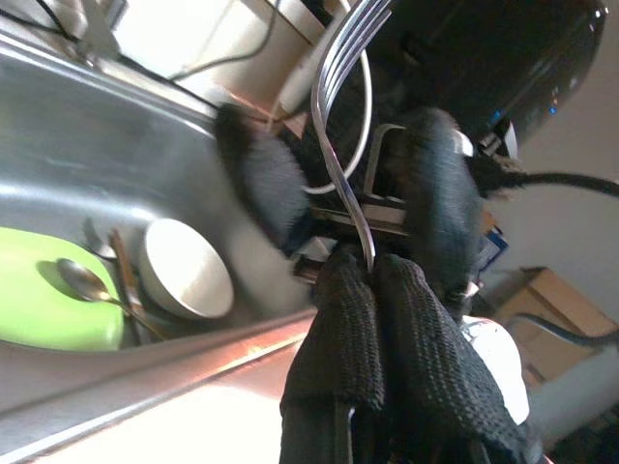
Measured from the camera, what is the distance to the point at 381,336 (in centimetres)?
6.9

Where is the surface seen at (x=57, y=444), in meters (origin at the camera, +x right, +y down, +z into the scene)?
(-0.108, 0.089, 0.161)

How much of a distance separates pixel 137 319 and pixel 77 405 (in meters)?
0.31

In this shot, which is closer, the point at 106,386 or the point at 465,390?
the point at 465,390

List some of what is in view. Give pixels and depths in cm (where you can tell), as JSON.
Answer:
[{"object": "fork", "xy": [338, 86]}, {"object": "spoon", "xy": [78, 281], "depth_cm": 43.1}]

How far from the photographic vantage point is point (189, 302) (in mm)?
533

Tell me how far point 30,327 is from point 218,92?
1.663 feet

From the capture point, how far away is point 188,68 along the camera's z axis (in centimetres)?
65.7

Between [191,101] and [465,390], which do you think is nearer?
[465,390]

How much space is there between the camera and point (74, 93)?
449 mm

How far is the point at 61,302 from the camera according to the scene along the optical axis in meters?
0.40

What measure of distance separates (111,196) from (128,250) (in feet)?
0.33

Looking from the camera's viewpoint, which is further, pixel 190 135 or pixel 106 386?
pixel 190 135

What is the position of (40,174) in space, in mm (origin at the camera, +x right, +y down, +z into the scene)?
(-350, -75, 487)

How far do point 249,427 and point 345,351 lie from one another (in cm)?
21.3

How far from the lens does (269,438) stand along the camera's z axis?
24.8 centimetres

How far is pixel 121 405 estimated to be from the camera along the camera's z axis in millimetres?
192

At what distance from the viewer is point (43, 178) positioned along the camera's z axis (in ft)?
1.62
